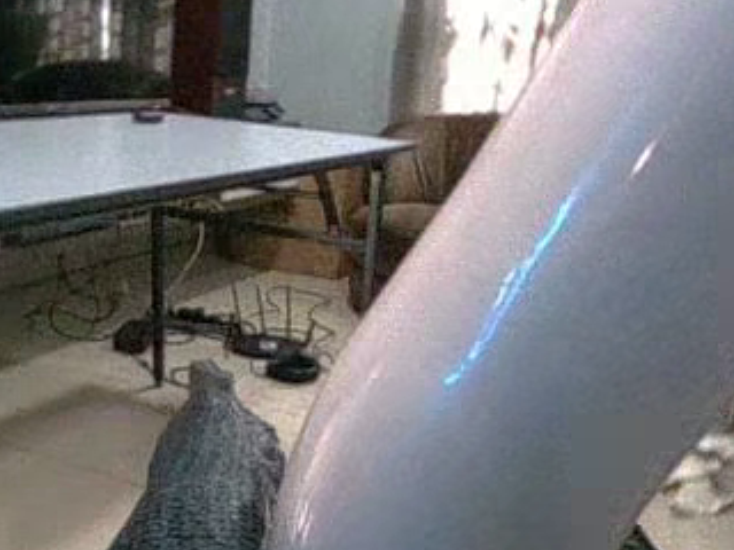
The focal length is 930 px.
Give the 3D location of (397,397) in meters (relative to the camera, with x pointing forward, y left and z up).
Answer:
(0.064, -0.002, -0.009)

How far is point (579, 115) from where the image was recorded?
6.6 cm

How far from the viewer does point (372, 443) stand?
63 millimetres

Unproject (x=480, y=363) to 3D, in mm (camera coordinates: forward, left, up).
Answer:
(62, -7, -6)

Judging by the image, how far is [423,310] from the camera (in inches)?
2.62

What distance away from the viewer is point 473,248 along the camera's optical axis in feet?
0.217

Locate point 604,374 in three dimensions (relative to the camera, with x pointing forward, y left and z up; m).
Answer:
(0.061, -0.015, -0.007)

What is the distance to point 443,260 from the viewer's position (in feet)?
0.224

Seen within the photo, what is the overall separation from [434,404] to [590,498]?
0.039 ft

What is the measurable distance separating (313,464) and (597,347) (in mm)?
22

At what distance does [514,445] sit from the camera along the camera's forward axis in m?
0.060

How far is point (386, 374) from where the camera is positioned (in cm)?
6.5

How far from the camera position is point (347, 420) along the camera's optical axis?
0.066m

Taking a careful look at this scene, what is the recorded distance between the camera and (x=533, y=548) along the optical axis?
0.060m
